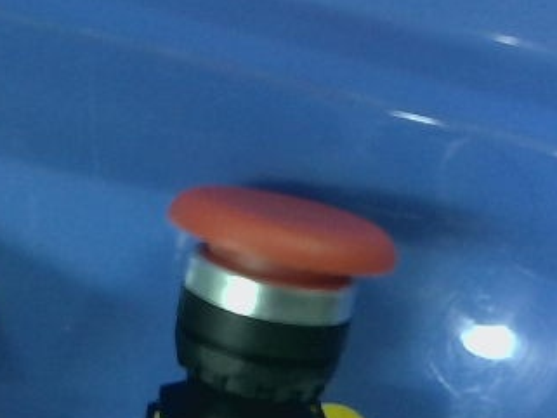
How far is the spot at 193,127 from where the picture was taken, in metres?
0.151
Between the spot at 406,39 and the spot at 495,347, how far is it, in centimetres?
7.0
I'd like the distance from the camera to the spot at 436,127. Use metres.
0.159
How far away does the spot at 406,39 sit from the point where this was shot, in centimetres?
13.4
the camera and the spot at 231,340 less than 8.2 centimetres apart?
Nope.
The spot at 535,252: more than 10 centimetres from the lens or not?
Yep.
